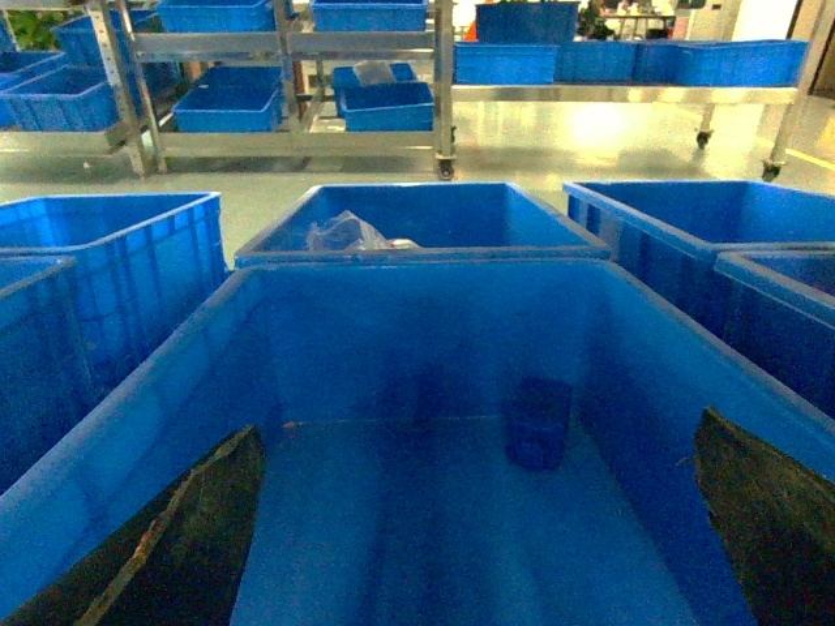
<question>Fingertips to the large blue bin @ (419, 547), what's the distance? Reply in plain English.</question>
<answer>Measured at the fingertips, my distance to the large blue bin @ (419, 547) is 30 centimeters.</answer>
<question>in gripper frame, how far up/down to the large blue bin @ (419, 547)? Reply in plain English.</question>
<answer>The gripper's vertical error to the large blue bin @ (419, 547), expressed in its own frame, is 25 centimeters down.</answer>
